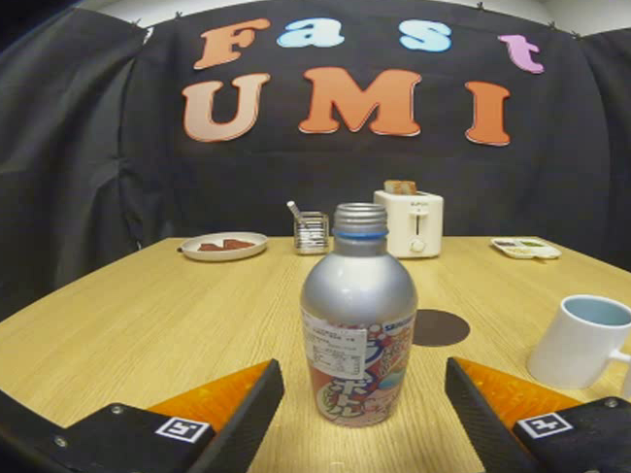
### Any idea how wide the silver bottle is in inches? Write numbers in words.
two inches

